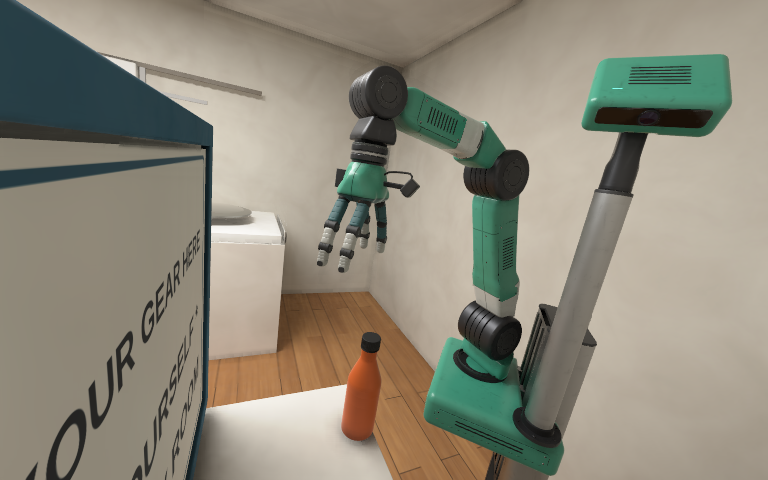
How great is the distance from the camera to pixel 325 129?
2.963 m

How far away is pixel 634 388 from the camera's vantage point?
3.764 feet

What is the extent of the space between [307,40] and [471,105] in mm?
1716

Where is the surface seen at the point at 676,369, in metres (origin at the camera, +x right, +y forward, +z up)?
(1.049, 1.039, -0.464)

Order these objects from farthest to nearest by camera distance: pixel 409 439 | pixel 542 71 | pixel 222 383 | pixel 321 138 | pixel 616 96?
pixel 321 138, pixel 222 383, pixel 409 439, pixel 542 71, pixel 616 96

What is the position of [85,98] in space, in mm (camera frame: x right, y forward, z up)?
(-121, 118, 57)

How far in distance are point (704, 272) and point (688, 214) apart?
0.206m

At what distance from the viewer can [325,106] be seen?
2905 millimetres

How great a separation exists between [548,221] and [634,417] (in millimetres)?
887

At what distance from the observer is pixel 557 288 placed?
145.0 centimetres

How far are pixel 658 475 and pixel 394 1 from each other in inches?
109.48

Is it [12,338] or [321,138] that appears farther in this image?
[321,138]

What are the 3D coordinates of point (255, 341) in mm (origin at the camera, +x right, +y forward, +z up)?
(-964, 2174, -762)

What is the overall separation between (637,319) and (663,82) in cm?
111.7

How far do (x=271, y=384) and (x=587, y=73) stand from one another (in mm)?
2523

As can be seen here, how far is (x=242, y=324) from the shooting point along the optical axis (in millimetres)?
2101

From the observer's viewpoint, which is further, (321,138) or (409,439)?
(321,138)

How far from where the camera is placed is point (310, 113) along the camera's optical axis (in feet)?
9.409

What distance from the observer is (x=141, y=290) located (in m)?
0.210

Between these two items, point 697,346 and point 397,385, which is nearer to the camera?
point 697,346

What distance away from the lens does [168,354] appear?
0.965 feet

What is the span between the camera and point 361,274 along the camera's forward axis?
141.03 inches

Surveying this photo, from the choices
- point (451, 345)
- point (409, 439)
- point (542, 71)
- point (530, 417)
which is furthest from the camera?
point (409, 439)
